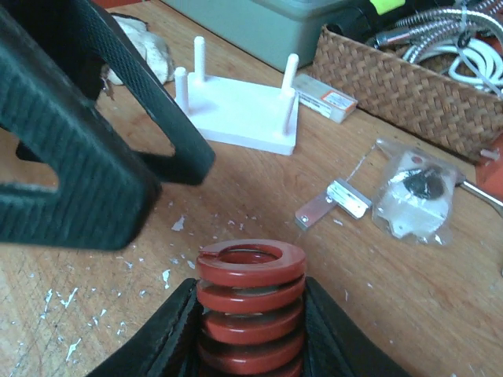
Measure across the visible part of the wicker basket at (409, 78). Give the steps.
True size ≈ 25.0 cm
Opposite edges: (315, 59), (498, 135)
Apparent size = √((498 - 315)² + (135 - 59)²) = 198 px
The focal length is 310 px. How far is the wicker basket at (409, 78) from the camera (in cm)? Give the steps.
Distance from the camera = focal length × true size / apparent size = 310 × 25.0 / 198 = 39.1 cm
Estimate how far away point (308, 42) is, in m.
0.450
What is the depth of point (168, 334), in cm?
6.1
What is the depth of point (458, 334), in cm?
25.2
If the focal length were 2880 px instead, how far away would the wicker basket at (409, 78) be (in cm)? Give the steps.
Distance from the camera = focal length × true size / apparent size = 2880 × 25.0 / 198 = 363.6 cm
